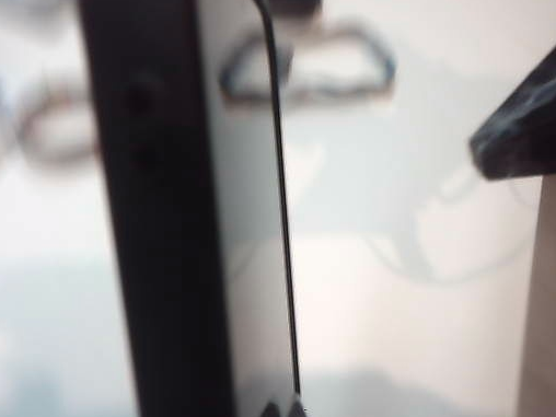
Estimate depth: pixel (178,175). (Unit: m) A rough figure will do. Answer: 0.07 metres.
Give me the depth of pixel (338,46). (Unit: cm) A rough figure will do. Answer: 39 centimetres.
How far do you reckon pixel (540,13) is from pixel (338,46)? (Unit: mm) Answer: 357 millimetres.
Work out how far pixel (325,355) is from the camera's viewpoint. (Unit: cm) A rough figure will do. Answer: 25 centimetres.
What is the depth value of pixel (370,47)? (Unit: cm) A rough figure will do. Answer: 40 centimetres.
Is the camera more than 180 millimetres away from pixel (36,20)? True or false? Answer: True.
